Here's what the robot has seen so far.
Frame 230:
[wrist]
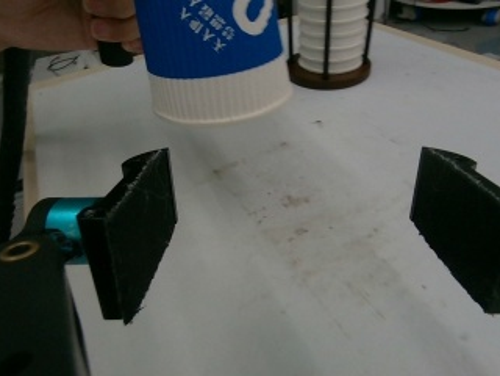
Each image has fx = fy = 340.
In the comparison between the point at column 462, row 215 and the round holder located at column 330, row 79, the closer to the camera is the point at column 462, row 215.
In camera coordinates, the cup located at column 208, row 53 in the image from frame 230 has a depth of 5.8 inches.
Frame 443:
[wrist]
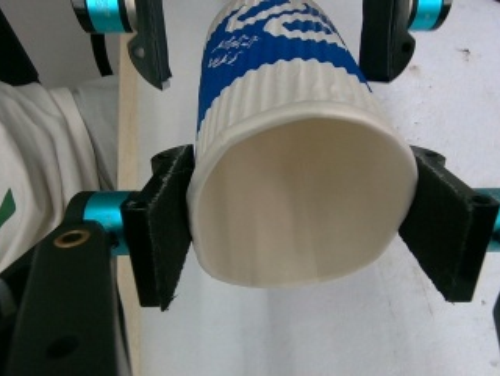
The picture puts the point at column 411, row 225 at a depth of 3.8 inches.
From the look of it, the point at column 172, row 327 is 7.4 inches from the camera.
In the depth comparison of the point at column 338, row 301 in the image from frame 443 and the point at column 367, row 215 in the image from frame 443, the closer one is the point at column 367, row 215 in the image from frame 443.
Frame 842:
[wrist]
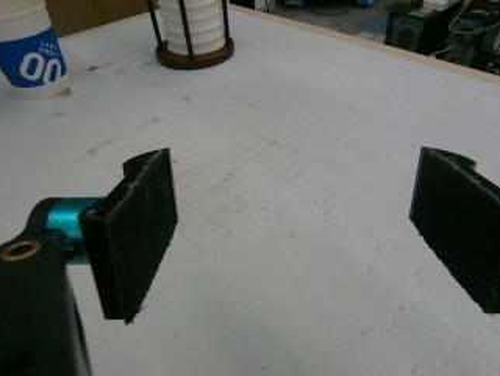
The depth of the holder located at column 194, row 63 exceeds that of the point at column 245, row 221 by 7.4 inches.
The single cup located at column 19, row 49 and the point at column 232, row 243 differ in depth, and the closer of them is the point at column 232, row 243.
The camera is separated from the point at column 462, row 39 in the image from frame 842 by 57.0 inches.
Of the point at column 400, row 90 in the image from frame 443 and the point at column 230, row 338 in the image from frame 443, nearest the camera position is the point at column 230, row 338 in the image from frame 443.
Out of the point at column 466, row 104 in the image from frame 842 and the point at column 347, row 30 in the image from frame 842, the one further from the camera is the point at column 347, row 30 in the image from frame 842.
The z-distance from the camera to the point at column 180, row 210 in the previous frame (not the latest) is 3.6 inches.
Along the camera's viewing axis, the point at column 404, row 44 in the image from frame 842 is 57.0 inches out.
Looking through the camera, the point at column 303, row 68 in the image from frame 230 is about 16.1 inches away.
